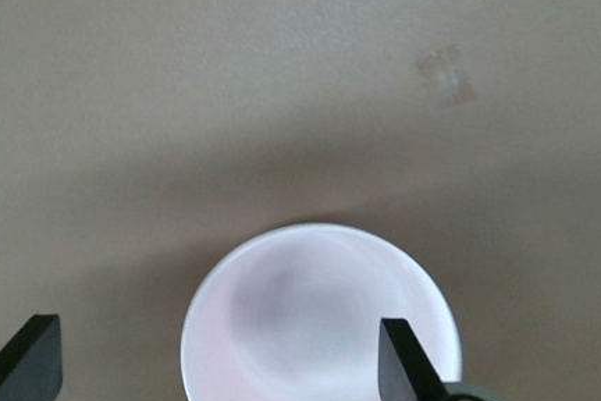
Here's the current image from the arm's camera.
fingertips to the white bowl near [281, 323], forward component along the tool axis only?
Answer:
10.7 cm
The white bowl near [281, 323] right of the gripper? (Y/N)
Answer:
Y
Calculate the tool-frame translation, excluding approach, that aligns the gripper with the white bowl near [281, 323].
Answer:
right 2.3 cm, then down 4.9 cm
